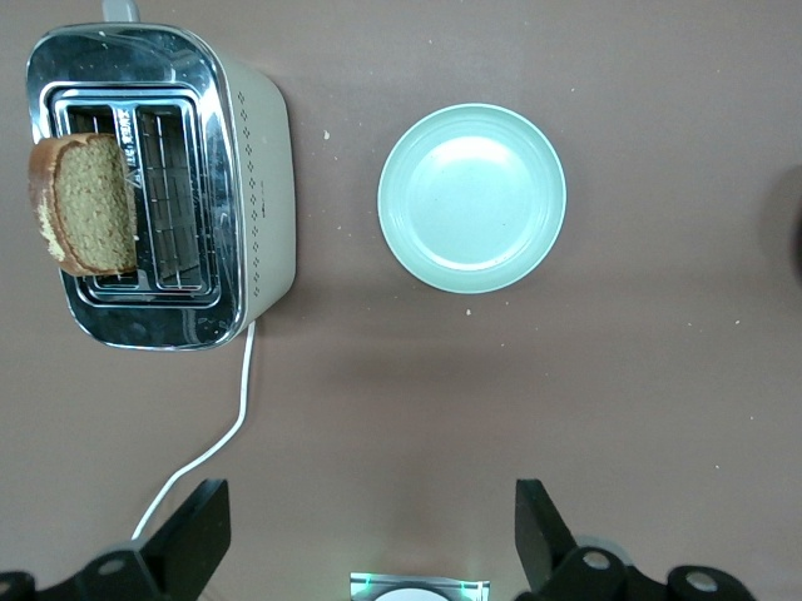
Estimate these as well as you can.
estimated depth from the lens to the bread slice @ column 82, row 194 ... 347 millimetres
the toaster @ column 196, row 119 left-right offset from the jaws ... 142 millimetres left
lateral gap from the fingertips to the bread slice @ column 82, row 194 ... 223 millimetres left
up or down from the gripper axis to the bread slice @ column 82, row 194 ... up
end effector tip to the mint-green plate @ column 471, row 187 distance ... 417 millimetres
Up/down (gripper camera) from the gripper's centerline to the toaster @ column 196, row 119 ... up
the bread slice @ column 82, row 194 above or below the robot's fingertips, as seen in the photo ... above
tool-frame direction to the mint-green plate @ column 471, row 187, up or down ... up
